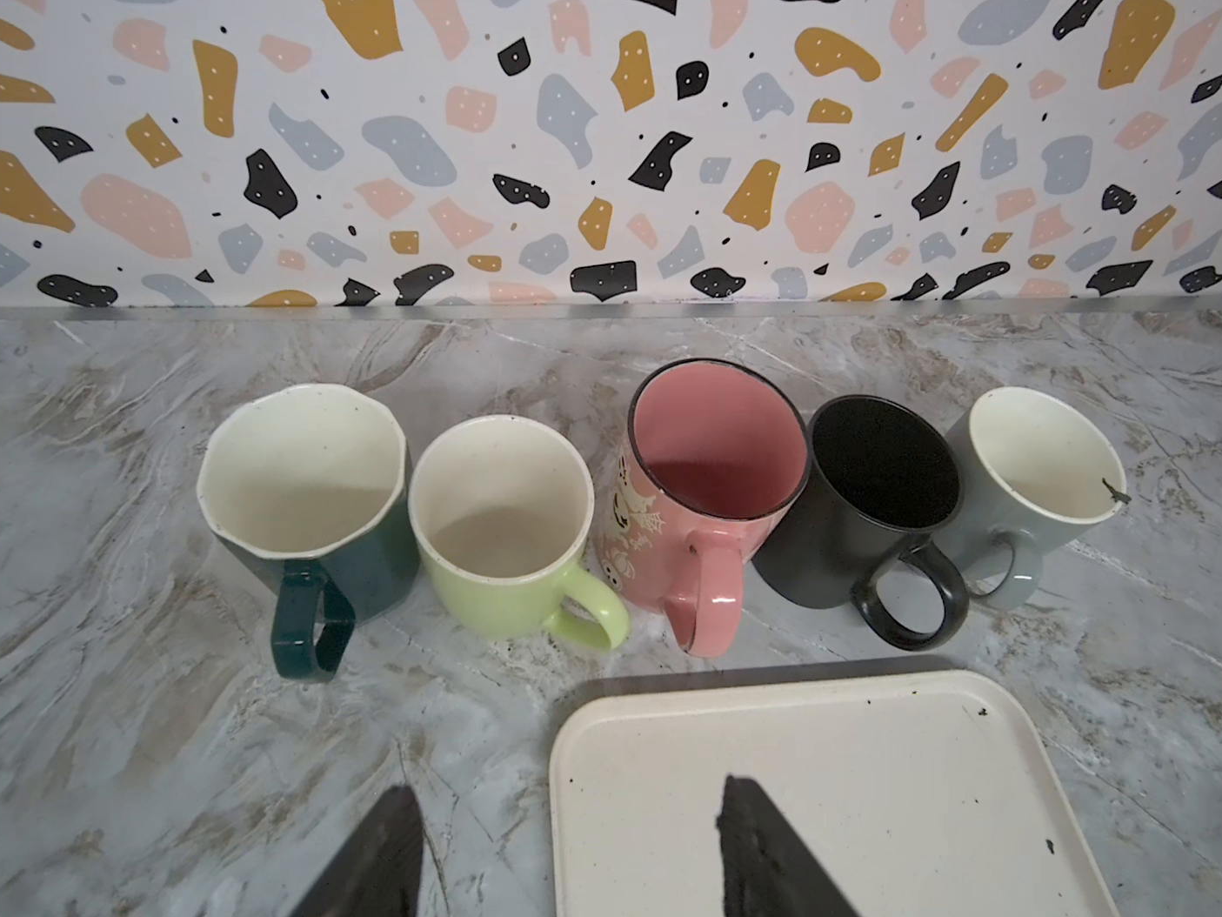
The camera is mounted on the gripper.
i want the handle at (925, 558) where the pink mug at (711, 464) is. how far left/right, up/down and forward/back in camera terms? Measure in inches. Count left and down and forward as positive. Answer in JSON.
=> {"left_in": 3.9, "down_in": -1.8, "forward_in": 1.6}
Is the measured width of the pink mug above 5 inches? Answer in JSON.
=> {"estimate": false}
